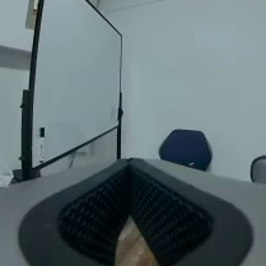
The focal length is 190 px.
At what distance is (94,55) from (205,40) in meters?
1.077

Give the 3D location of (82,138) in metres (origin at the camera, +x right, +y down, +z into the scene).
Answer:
(-0.296, 0.036, 1.133)

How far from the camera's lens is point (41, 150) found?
773mm

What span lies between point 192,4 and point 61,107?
5.202ft

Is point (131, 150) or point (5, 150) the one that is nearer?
point (5, 150)

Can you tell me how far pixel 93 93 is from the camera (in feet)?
4.018

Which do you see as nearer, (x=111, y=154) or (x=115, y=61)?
(x=115, y=61)

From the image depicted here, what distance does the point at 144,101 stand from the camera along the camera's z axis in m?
1.969

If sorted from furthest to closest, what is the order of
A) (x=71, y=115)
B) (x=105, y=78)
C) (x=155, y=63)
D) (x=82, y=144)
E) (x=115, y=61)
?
(x=155, y=63) → (x=115, y=61) → (x=105, y=78) → (x=82, y=144) → (x=71, y=115)

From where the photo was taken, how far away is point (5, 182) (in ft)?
4.739

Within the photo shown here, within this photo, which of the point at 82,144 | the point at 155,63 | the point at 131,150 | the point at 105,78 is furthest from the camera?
the point at 131,150

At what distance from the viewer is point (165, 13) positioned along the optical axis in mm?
1656

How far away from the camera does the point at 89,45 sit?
1.075 m

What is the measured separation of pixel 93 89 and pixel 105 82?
0.210 metres

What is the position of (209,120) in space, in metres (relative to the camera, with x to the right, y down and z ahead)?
(0.702, -0.093, 1.731)

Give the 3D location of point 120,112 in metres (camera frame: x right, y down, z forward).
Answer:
(-0.119, -0.186, 1.805)

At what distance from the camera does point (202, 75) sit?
1.660m

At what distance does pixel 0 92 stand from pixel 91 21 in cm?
99.8

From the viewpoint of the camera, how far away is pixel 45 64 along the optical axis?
0.710m

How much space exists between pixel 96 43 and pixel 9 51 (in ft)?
2.813

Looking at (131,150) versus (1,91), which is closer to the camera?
(1,91)

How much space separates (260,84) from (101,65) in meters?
1.360

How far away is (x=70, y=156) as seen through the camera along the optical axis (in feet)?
6.733
